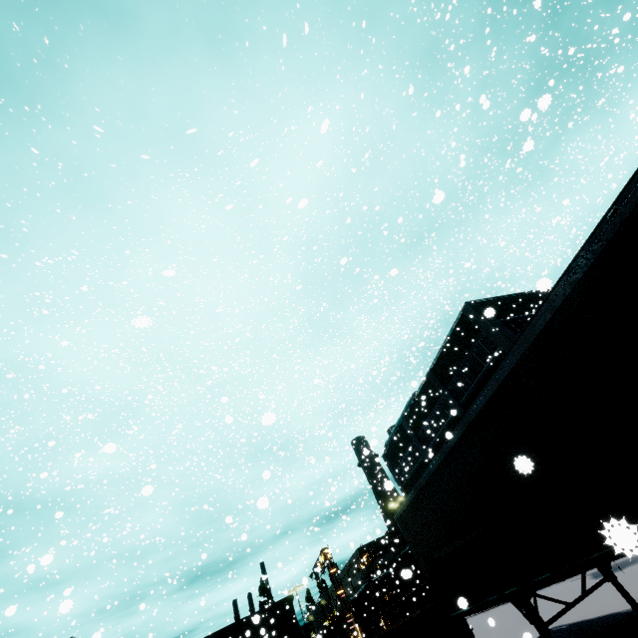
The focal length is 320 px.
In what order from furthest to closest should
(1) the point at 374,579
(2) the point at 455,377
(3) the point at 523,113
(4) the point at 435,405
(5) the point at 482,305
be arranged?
(1) the point at 374,579, (4) the point at 435,405, (2) the point at 455,377, (5) the point at 482,305, (3) the point at 523,113

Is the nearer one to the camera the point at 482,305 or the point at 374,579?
the point at 482,305

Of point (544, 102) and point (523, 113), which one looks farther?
point (523, 113)

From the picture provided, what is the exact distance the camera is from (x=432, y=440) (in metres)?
31.9

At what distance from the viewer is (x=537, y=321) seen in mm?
4984

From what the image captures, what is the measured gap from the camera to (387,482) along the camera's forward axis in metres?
2.81

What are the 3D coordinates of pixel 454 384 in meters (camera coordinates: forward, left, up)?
(28.14, -11.92, -5.76)

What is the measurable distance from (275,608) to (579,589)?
61830mm

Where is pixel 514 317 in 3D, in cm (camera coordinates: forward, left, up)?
(2494, -1531, 12)

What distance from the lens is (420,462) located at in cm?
3403

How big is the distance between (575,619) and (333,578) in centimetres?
3185

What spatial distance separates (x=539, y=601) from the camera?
11.1 meters

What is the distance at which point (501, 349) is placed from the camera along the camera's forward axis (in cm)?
2319

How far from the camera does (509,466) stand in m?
5.95

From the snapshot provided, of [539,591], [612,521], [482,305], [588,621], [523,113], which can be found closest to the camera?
[612,521]

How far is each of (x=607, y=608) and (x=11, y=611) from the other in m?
12.2

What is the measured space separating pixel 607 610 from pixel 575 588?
3.19m

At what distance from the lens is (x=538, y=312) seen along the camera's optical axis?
5.00 metres

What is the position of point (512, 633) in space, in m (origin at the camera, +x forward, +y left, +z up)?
(10.65, -6.47, -10.50)

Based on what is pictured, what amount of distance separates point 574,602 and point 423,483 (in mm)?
3473

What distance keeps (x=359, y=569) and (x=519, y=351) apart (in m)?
64.4

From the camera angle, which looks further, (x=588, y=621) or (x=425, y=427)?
(x=425, y=427)

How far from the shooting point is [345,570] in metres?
59.7
